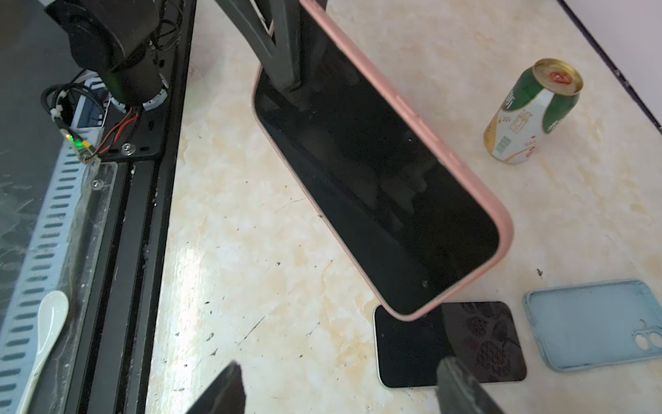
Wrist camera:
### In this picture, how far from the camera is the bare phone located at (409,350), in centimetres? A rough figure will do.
30 cm

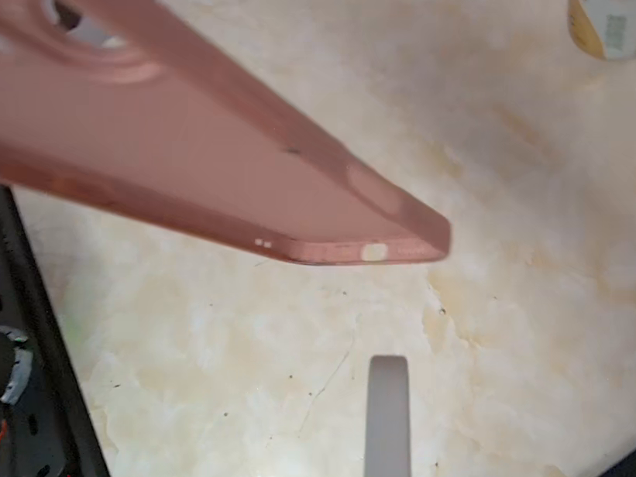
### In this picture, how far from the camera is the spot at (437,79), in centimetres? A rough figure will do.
38 cm

